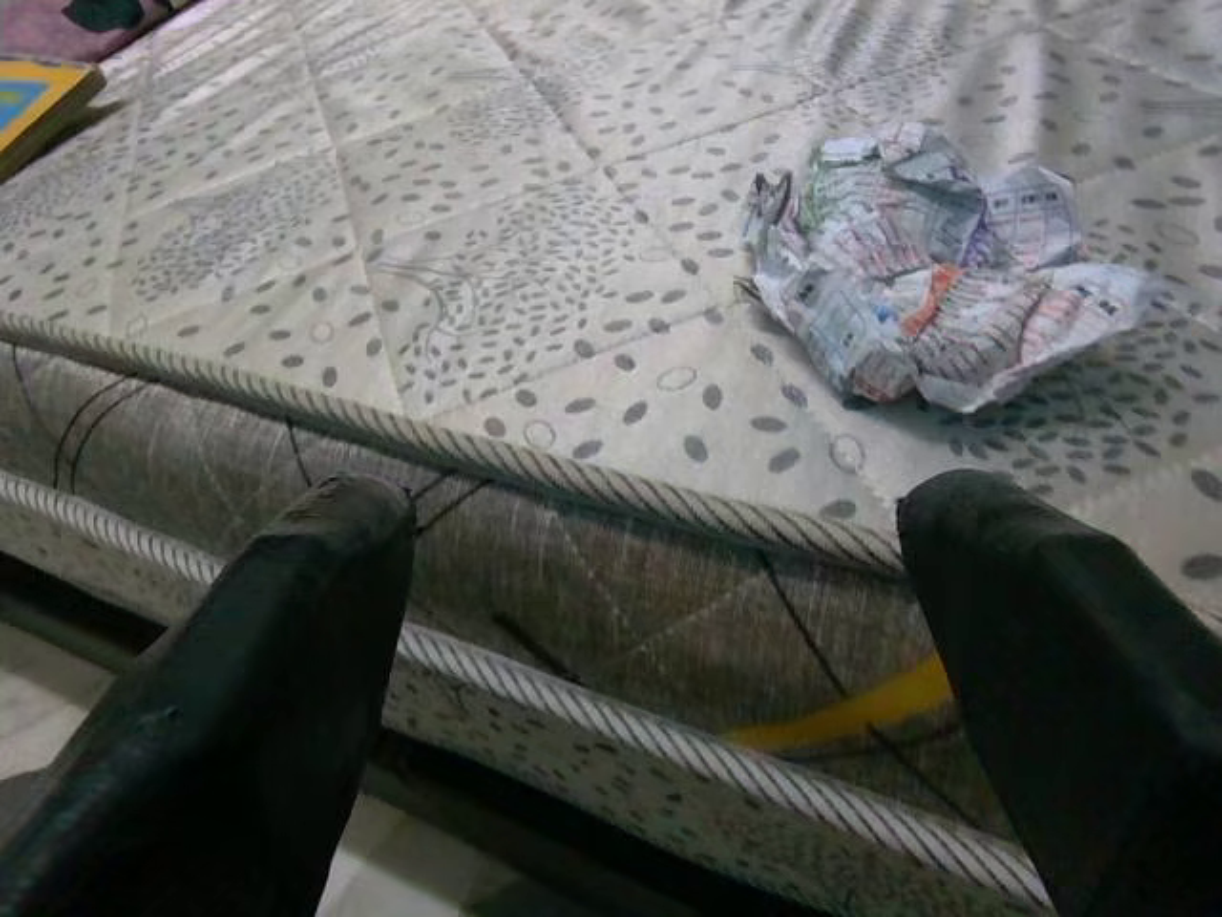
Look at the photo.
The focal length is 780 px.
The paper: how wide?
About 76mm, judging by the image.
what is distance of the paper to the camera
Somewhere near 186mm.
